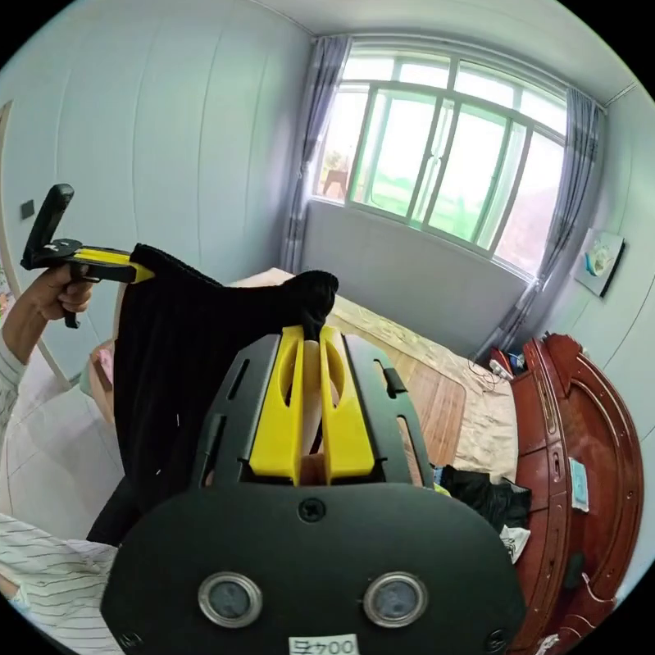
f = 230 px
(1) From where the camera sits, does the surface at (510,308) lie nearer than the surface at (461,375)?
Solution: No.
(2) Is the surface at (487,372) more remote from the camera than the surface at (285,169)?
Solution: No.
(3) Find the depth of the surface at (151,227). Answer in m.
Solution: It's roughly 1.57 m from the lens.
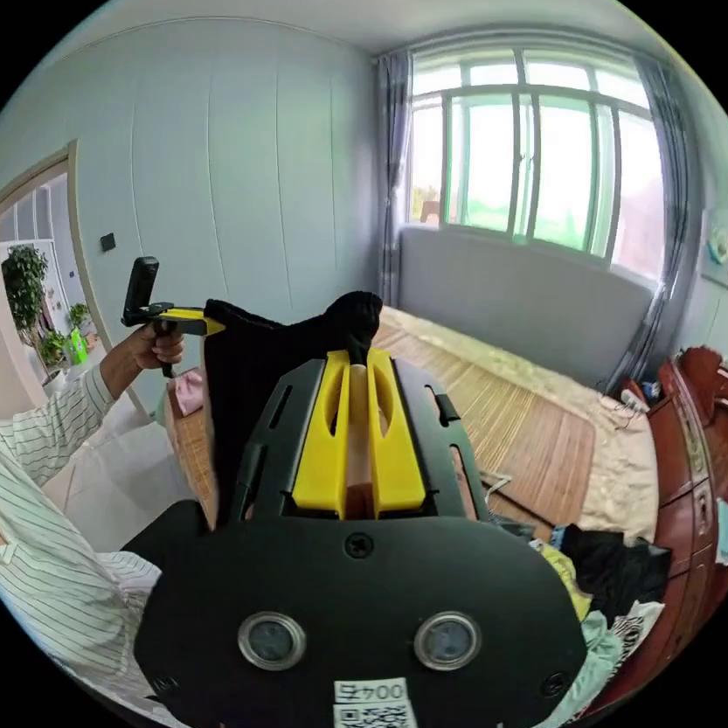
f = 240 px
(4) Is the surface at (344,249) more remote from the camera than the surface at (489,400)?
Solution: Yes.
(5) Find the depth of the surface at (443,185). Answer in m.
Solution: It's roughly 2.26 m from the lens.
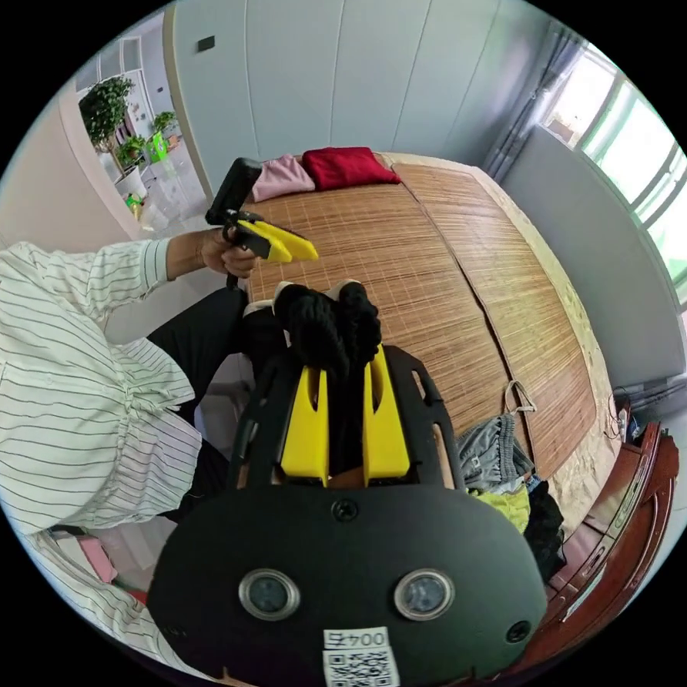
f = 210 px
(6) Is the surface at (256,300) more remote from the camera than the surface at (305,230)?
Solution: No.
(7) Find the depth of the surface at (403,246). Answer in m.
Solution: It's roughly 0.85 m from the lens.
